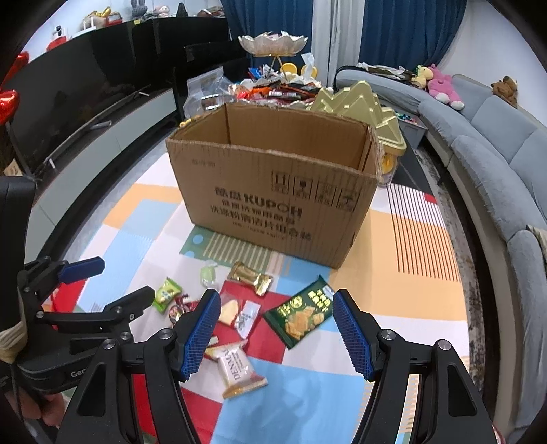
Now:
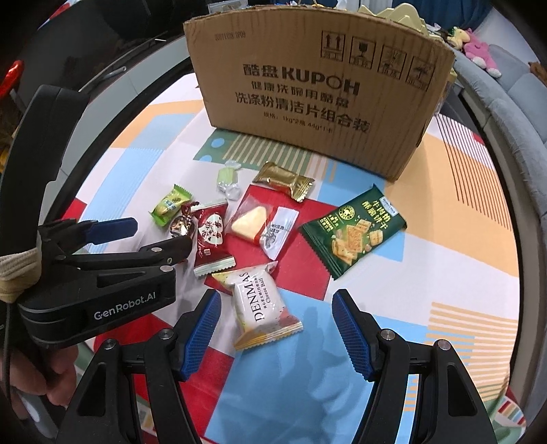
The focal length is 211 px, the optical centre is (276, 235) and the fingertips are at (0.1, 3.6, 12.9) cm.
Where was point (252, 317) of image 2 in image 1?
[233, 377]
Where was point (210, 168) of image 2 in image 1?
[194, 264]
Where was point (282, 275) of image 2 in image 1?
[251, 348]
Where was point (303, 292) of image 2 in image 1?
[267, 359]
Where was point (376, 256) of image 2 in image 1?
[319, 330]
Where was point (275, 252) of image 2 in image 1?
[245, 333]
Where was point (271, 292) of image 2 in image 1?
[244, 361]
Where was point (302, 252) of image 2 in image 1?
[265, 331]
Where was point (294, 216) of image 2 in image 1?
[257, 307]
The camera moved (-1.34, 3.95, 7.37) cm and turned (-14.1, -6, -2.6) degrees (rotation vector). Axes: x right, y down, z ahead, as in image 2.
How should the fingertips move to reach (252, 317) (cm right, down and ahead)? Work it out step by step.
In image 1: (233, 377)
Lens distortion: too large to triangulate
Estimated depth ≈ 12.8 cm
Right of the camera ≈ -1.5 cm
Down from the camera ≈ 5.3 cm
Offset = (right, down, depth) - fingertips = (-1.5, 5.3, 12.8) - (0.1, 3.6, 12.9) = (-1.6, 1.7, -0.1) cm
Between the fingers? maybe
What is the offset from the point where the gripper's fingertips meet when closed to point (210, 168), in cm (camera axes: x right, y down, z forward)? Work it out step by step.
In image 1: (194, 264)
Lens distortion: too large to triangulate
Estimated depth ≈ 21.9 cm
Right of the camera ≈ -7.3 cm
Down from the camera ≈ -7.5 cm
Offset = (right, down, depth) - fingertips = (-7.3, -7.5, 21.9) - (0.1, 3.6, 12.9) = (-7.4, -11.1, 9.0) cm
Between the fingers? no
